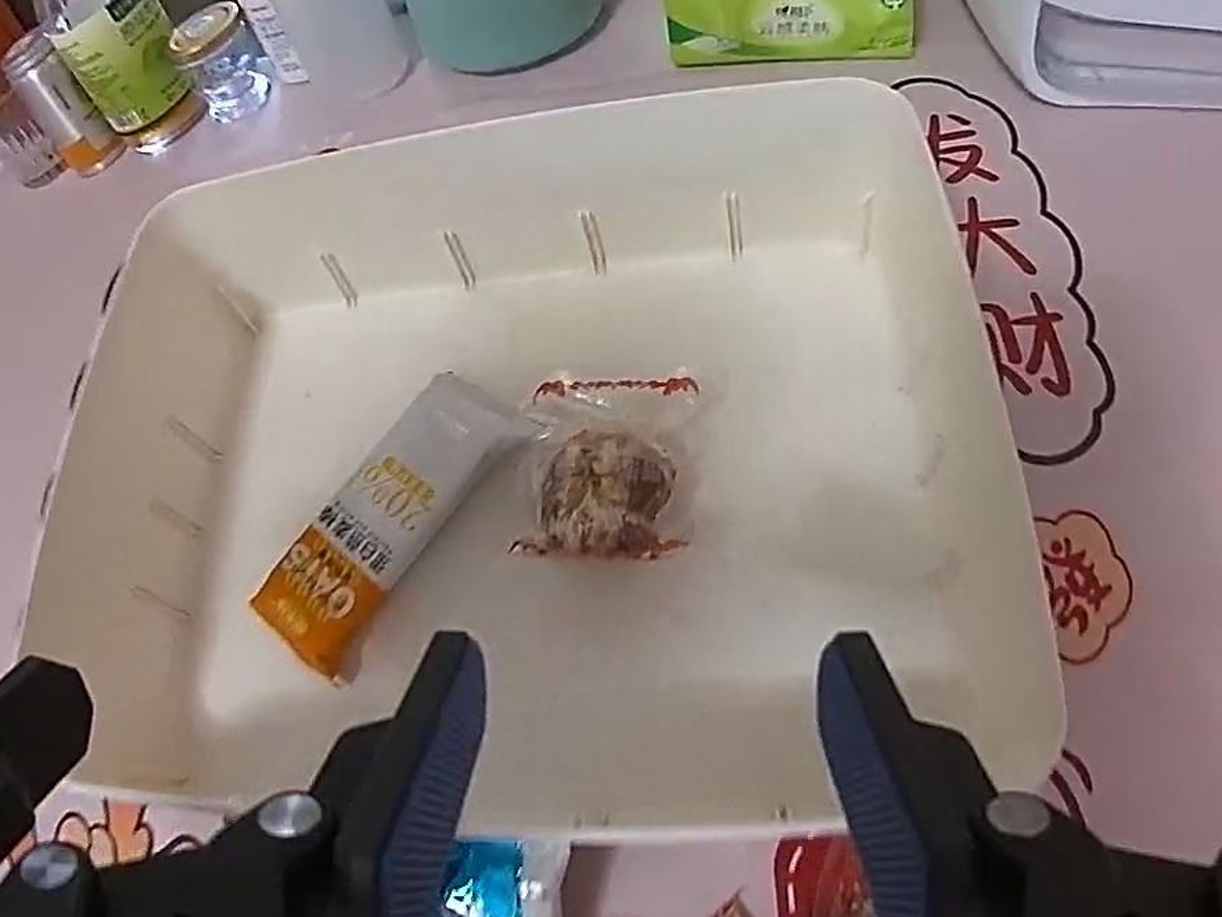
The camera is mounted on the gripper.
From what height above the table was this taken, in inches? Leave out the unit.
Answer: 11.1
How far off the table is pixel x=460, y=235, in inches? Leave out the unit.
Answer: 1.3
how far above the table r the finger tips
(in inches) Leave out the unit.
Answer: 6.0
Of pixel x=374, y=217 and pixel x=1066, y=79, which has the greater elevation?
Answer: pixel x=374, y=217
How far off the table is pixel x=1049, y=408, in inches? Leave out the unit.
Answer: 0.0
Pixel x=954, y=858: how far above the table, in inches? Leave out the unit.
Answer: 7.8
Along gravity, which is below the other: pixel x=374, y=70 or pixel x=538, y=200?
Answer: pixel x=374, y=70
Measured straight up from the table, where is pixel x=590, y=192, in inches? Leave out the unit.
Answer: 1.8
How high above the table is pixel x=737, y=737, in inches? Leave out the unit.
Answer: 0.0
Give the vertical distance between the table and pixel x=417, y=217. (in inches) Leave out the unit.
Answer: 1.9
